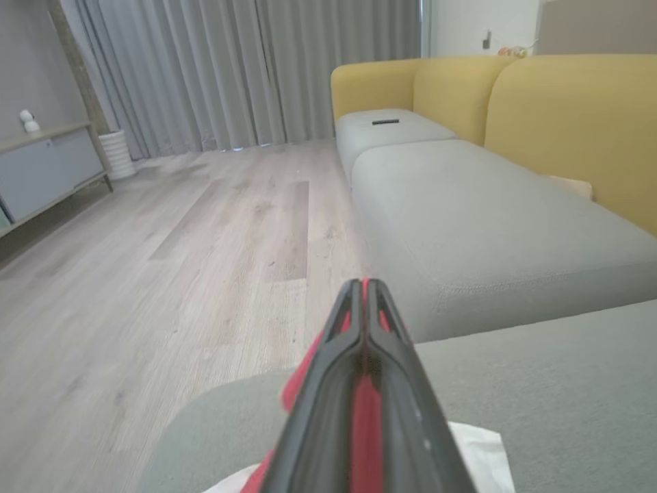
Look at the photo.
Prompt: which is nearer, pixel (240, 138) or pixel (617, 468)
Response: pixel (617, 468)

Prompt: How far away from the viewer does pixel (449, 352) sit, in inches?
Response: 17.2

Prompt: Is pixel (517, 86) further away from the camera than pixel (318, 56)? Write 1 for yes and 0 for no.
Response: 0

